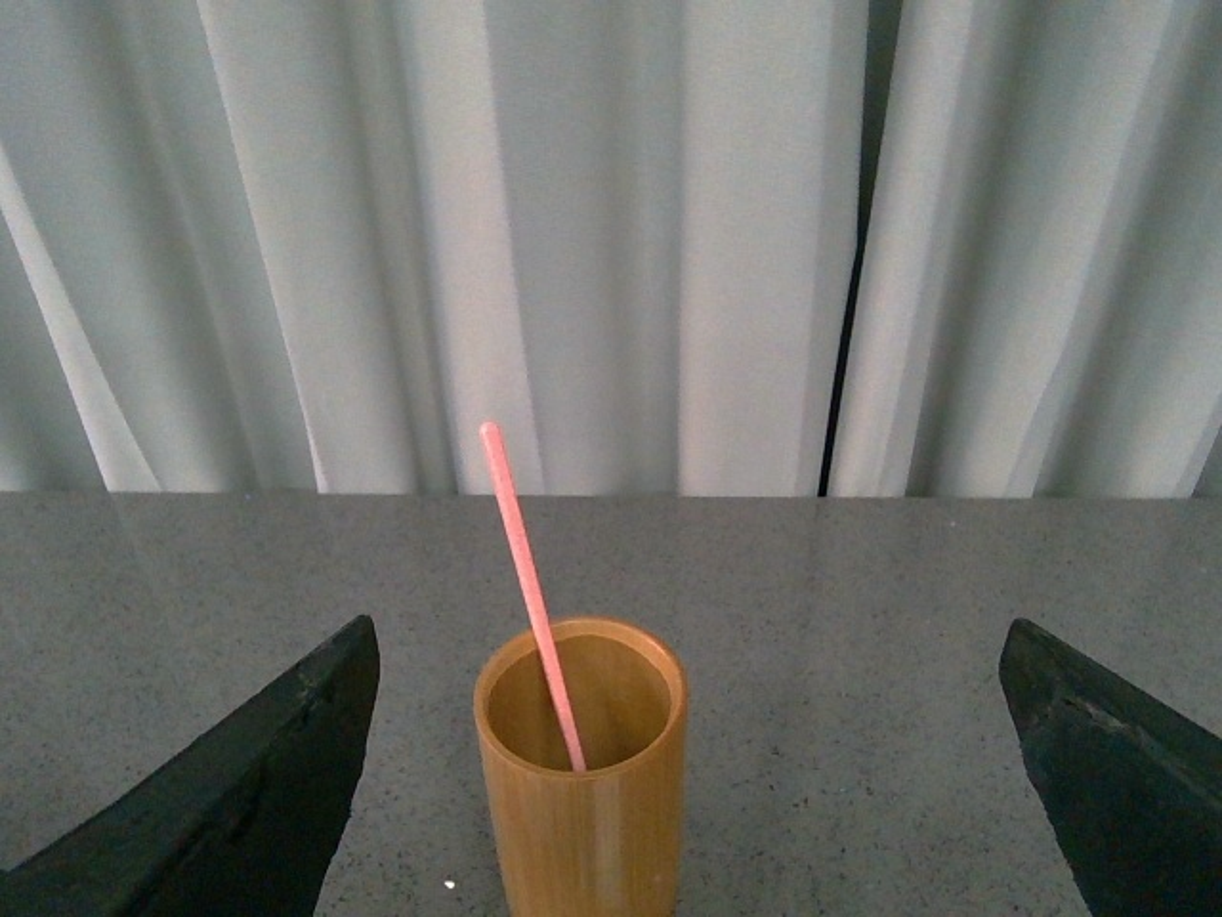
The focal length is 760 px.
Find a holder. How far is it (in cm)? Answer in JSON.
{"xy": [583, 824], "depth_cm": 26.6}
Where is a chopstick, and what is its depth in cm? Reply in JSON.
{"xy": [531, 595], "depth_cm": 31.4}
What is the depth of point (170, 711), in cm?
45.0
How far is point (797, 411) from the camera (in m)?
0.610
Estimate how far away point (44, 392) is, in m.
0.654
